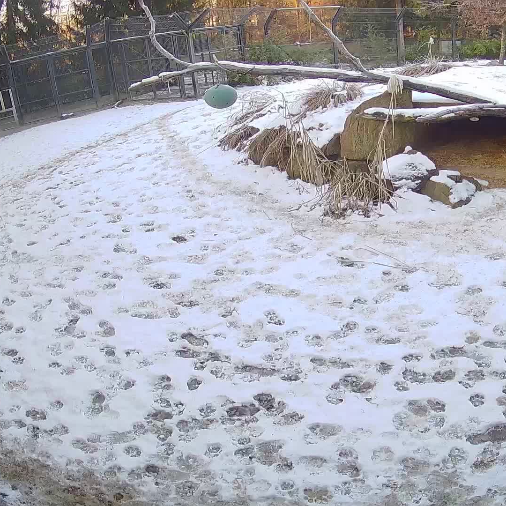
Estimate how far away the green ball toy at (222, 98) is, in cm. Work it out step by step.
Endpoints: (203, 96), (237, 96)
Real span ≈ 29.3 cm
Span in the image = 237 - 203 = 34 px
Focal length ≈ 600 px
Depth = focal length * real span / span in the image = 600 * 29.3 / 34 = 517.1 cm
